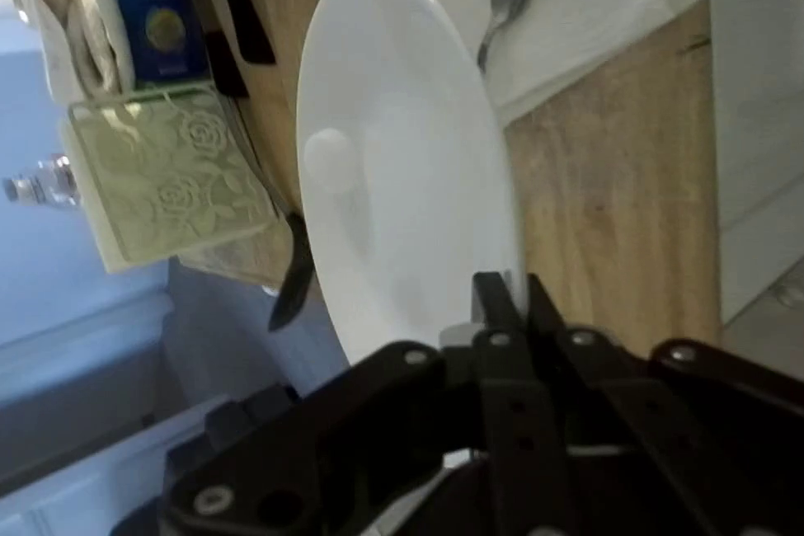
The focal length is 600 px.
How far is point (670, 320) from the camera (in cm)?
33.0
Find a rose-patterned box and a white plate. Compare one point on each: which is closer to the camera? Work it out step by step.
Rose-patterned box: pixel (172, 174), depth: about 58.8 cm
White plate: pixel (403, 139), depth: about 20.6 cm
Comparison: 20.6 < 58.8
Closer to the camera: white plate
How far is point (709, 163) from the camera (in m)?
0.29
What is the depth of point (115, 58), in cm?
58.4
